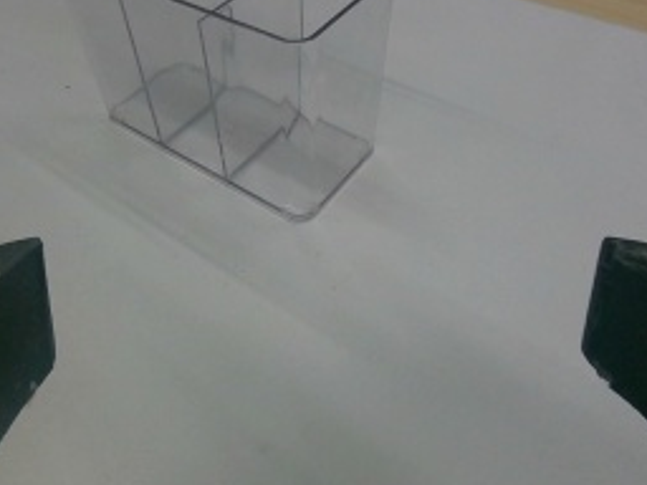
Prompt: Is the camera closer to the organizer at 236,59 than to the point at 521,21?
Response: Yes.

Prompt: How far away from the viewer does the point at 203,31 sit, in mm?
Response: Roughly 179 millimeters.

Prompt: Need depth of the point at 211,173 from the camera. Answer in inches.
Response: Estimated at 9.7 inches.

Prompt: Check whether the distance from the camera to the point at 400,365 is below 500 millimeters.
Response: Yes.

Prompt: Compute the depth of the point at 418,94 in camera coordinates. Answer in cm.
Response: 28.1 centimeters from the camera.

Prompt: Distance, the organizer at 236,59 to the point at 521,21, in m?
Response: It comes to 0.211 meters.

